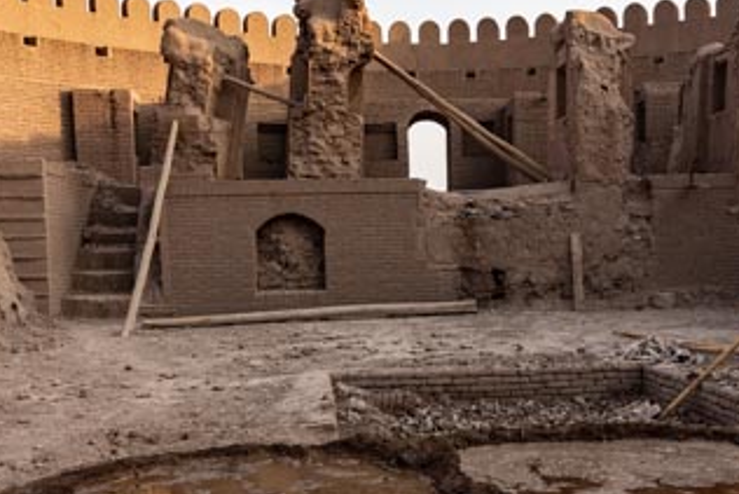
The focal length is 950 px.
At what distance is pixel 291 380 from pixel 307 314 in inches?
223

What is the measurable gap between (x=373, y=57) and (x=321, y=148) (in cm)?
197

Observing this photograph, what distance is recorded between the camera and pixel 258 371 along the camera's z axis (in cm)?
1026

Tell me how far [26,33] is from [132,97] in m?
3.21

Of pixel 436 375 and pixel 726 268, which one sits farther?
pixel 726 268

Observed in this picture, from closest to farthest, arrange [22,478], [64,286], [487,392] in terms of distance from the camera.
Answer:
[22,478] → [487,392] → [64,286]

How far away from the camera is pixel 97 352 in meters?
11.9

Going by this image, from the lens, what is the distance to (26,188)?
47.9 feet

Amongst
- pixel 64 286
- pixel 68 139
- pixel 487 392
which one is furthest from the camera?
pixel 68 139

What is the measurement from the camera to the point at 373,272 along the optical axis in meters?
15.8

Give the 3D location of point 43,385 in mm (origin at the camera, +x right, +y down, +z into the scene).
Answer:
(-3189, 1366, 9475)

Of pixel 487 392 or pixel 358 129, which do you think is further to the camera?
pixel 358 129

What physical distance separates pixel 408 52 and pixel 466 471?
20296mm

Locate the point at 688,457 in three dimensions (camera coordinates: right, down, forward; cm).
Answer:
(233, 153, 667)

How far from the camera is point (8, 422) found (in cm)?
769

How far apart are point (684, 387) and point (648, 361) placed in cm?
110

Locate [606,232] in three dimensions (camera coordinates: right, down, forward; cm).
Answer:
(414, -24, 1642)

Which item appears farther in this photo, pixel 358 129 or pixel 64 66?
pixel 64 66

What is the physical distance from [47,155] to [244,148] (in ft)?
13.5

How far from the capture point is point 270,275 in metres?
15.8

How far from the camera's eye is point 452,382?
9.63 meters

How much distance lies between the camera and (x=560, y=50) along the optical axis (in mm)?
18053

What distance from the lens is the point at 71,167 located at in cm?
1681
